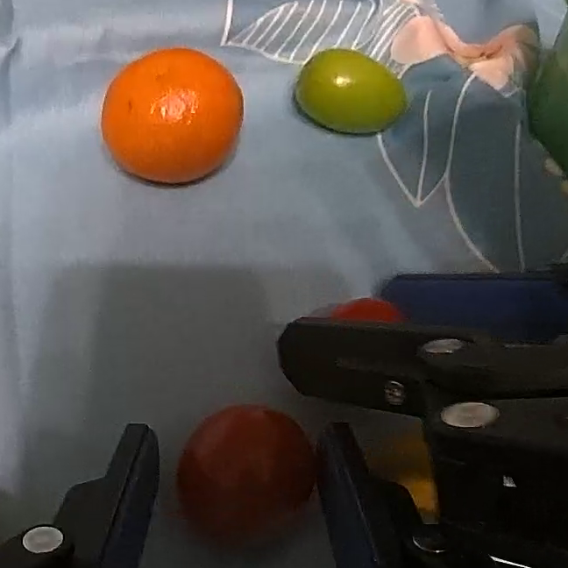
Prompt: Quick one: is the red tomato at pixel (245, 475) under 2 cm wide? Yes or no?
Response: No

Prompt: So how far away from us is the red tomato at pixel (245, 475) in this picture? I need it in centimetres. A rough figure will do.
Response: 11 cm

